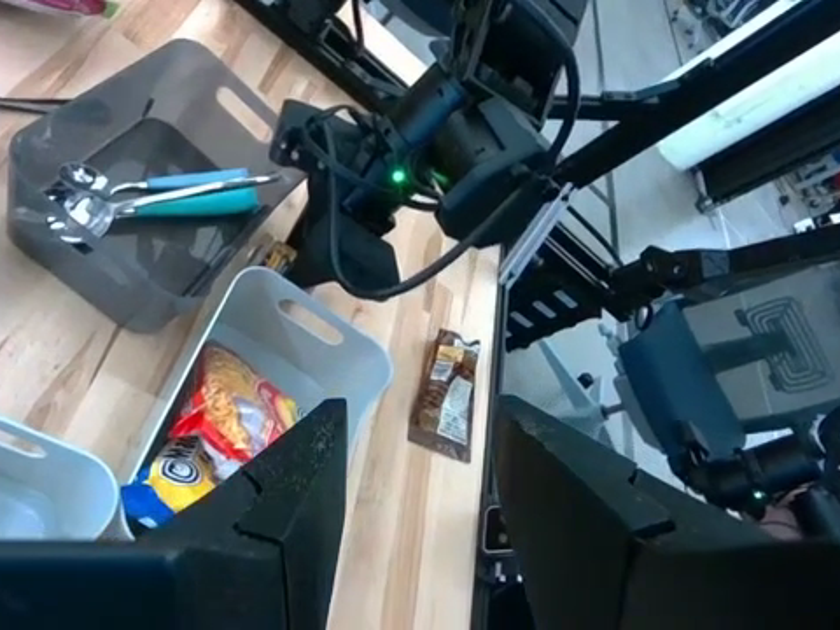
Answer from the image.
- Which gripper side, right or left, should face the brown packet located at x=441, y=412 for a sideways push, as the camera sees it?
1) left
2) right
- 2) right
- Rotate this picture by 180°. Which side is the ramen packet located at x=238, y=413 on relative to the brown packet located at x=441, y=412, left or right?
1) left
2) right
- 2) right
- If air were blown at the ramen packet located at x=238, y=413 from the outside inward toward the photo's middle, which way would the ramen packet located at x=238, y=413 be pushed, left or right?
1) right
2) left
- 1) right
